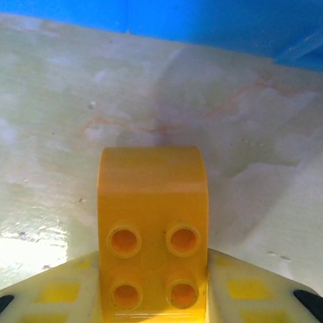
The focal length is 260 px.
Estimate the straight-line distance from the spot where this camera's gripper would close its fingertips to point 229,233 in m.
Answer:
0.034

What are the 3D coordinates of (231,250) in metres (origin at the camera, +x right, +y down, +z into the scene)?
(0.028, 0.036, 0.107)

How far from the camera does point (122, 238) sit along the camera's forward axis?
0.241 feet

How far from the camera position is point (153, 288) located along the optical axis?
76 mm

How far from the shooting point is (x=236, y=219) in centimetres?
10.5

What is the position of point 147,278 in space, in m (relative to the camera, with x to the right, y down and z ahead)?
(-0.004, 0.034, 0.076)

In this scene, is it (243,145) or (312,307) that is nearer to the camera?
(312,307)

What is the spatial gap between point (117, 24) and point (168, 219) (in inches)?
2.67

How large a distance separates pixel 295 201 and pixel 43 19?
0.381 feet

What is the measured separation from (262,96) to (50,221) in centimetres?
9.3

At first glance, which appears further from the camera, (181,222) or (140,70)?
(140,70)

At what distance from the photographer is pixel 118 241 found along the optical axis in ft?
0.240

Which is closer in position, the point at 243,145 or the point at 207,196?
the point at 207,196

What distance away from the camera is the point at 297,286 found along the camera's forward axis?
0.215 feet

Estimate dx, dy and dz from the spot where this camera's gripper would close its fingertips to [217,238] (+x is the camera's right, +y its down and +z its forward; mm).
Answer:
(25, -6, 13)

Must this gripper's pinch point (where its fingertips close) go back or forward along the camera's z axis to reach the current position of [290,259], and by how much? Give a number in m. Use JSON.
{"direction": "forward", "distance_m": 0.017}

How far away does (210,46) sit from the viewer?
0.095 m

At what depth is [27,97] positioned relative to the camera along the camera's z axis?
0.296 ft

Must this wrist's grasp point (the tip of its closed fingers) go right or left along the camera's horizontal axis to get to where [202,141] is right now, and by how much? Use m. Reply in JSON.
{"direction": "right", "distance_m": 0.018}

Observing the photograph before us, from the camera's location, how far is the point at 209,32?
3.65 inches

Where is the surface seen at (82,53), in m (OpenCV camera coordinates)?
(-0.028, -0.038, 0.091)

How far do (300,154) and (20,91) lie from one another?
0.353 ft

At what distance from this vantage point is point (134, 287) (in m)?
0.074

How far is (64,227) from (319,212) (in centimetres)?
10.2

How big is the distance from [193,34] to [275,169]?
0.059 metres
